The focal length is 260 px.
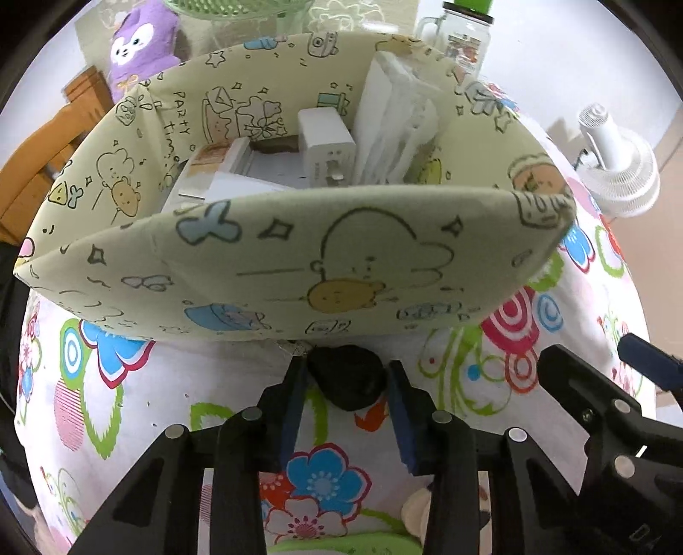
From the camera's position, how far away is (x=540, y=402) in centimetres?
11.9

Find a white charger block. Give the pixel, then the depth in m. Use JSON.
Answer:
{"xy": [327, 150], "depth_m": 0.123}

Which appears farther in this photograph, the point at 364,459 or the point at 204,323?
the point at 364,459

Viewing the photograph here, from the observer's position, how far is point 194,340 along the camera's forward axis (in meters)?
0.127

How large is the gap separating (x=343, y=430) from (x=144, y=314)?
0.100 m

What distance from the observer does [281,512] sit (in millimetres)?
97

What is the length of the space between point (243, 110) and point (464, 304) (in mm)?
175

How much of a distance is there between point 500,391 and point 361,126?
168 mm

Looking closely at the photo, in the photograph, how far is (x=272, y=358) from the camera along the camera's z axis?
0.127 meters

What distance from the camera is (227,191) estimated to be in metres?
0.102

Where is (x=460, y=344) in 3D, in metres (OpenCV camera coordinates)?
(0.064, 0.026, 0.132)

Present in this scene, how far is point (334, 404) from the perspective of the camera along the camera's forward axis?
0.120m

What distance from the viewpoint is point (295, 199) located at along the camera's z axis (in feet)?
0.129

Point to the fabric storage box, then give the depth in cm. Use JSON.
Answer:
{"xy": [299, 265], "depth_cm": 5.2}

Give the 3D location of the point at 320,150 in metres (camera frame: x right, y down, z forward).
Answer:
(-0.012, -0.078, 0.123)

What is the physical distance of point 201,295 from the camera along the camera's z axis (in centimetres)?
6.2

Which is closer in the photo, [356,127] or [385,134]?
[385,134]

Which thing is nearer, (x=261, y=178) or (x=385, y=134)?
(x=385, y=134)

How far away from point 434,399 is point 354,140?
15.0 cm
